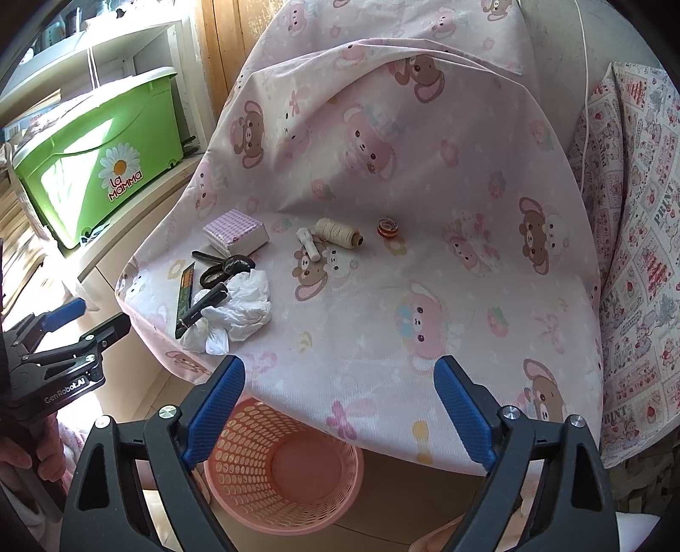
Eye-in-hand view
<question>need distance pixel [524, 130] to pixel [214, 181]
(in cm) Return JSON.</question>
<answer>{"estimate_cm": 39.7}</answer>
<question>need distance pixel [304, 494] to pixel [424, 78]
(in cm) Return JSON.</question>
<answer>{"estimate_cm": 69.4}</answer>
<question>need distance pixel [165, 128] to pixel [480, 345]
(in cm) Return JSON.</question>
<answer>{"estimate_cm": 74.7}</answer>
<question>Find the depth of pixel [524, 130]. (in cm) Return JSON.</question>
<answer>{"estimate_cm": 18.0}</answer>
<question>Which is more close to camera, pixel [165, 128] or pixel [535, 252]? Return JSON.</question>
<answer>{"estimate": "pixel [535, 252]"}</answer>
